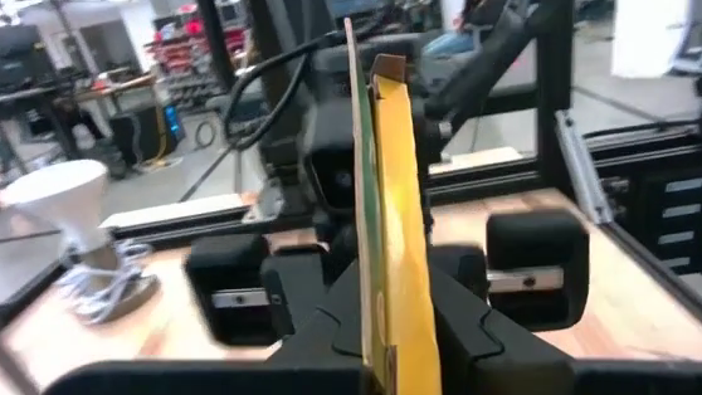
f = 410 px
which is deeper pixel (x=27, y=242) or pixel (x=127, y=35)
Farther: pixel (x=127, y=35)
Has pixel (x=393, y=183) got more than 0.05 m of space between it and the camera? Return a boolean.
true
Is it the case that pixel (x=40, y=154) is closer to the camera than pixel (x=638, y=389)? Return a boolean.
false
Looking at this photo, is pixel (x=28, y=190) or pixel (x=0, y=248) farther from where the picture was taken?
Pixel (x=0, y=248) sits farther back.
